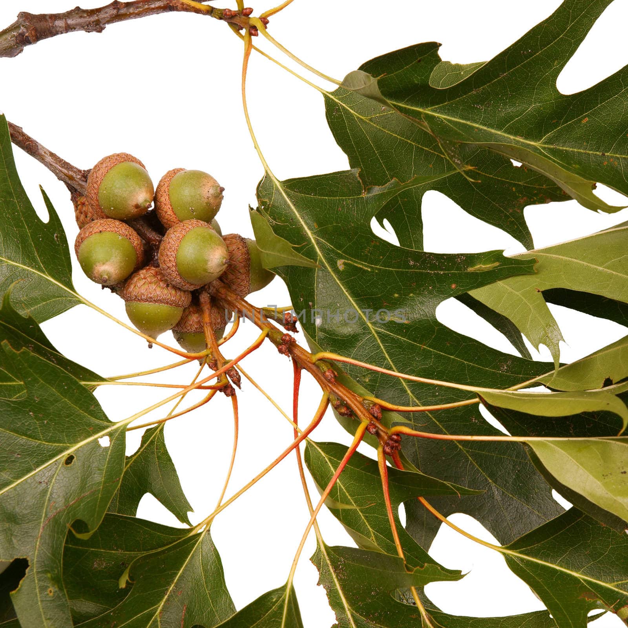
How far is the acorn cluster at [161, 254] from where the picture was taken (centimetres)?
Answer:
The camera is 23.1 cm from the acorn cluster at [161, 254].
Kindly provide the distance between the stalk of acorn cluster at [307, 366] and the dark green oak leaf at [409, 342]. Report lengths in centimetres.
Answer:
It's about 2.2 cm.
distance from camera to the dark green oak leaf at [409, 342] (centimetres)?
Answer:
22.8 cm.
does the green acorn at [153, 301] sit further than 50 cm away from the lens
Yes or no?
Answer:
No
